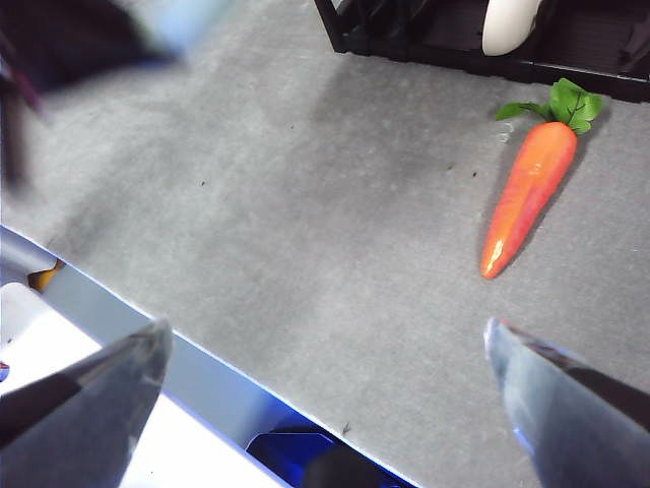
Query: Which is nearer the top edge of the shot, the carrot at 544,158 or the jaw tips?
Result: the carrot at 544,158
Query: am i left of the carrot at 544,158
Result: yep
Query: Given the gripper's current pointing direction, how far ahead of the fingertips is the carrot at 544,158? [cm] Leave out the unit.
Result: 25.0
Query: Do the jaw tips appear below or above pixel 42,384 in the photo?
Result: above
